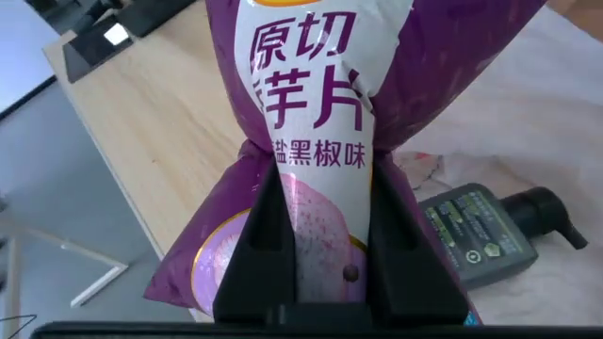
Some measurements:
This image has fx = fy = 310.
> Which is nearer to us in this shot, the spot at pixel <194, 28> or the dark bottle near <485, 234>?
the dark bottle near <485, 234>
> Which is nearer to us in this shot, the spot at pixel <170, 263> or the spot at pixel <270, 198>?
the spot at pixel <270, 198>
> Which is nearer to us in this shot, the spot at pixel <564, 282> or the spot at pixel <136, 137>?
the spot at pixel <564, 282>
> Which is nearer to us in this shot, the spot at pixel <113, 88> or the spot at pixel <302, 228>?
the spot at pixel <302, 228>
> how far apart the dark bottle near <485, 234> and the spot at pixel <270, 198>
roughly 17.4 cm
